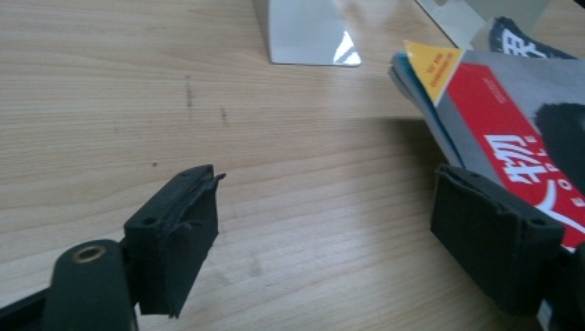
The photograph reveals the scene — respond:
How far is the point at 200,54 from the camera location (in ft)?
0.739

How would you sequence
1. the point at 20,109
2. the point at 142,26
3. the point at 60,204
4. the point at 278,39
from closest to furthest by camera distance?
1. the point at 60,204
2. the point at 20,109
3. the point at 142,26
4. the point at 278,39

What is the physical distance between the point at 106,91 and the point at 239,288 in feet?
0.483

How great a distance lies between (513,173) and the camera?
15.1cm

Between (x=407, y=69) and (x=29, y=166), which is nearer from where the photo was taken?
(x=29, y=166)

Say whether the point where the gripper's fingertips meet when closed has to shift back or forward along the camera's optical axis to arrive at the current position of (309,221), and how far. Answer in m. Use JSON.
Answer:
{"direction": "forward", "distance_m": 0.059}

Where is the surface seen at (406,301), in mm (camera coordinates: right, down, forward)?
(61, 73, 159)

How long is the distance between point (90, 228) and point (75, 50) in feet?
0.432

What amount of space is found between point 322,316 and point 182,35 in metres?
0.220

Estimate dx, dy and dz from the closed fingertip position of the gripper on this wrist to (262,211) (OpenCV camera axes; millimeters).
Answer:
(-27, 18, 55)

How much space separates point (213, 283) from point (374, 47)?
9.88 inches

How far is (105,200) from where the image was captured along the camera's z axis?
152 millimetres

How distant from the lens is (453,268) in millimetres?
177

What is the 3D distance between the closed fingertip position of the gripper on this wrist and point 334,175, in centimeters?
8.2

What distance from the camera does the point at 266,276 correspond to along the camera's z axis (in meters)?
0.151

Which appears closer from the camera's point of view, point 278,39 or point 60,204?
point 60,204

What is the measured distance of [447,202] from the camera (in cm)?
8.9

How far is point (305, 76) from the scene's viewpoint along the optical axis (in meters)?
0.240

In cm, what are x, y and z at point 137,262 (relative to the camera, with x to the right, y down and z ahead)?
(-3.4, 2.1, 6.4)

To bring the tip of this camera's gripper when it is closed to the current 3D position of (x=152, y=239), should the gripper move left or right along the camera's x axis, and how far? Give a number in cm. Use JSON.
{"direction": "left", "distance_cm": 3.9}

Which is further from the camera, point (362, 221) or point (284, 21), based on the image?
point (284, 21)

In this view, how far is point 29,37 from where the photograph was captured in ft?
0.645

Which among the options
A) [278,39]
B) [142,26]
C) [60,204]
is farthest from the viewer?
[278,39]

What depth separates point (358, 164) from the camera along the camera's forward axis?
7.99 inches

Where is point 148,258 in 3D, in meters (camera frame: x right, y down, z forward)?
(-0.031, 0.020, 0.064)

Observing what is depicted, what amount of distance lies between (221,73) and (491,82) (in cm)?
18.3

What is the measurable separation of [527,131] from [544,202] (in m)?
0.048
